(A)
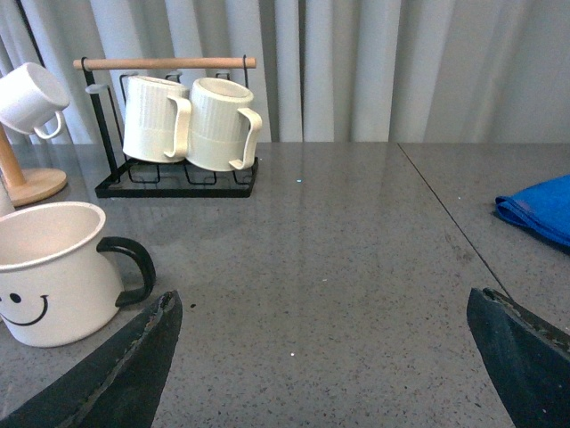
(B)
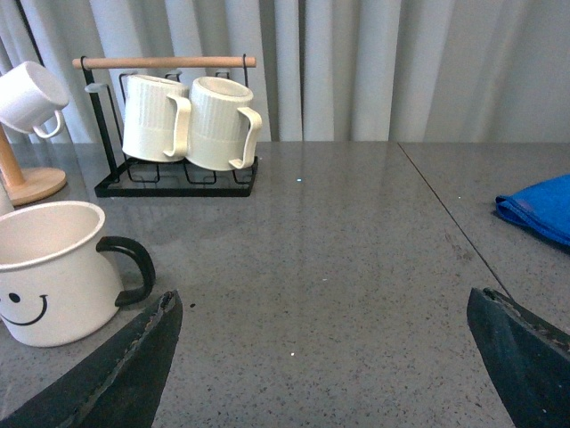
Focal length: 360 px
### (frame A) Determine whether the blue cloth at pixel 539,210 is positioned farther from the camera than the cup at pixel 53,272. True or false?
True

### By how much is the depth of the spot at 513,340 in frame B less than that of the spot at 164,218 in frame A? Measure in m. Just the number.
0.37

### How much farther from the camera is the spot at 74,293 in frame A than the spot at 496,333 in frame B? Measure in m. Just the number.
0.18

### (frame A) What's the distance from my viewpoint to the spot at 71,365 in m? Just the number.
0.27

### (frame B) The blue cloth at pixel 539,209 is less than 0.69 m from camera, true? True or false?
True

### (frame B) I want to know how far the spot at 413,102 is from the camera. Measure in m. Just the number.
0.70

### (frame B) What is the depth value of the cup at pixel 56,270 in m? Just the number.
0.25

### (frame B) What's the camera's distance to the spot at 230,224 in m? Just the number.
0.44

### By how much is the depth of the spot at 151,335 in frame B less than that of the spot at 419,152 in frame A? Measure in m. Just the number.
0.59

